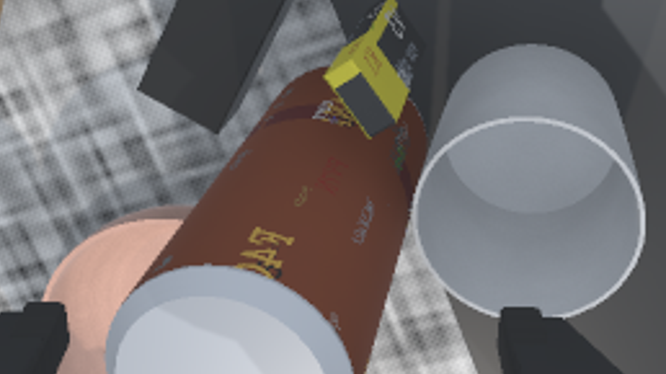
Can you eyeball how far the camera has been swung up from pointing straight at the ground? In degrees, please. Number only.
28
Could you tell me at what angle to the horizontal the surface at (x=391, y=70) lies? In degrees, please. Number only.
90
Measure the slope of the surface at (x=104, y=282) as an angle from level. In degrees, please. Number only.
41
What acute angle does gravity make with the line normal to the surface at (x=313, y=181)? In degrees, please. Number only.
90
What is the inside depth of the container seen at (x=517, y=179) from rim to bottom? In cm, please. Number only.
5.7
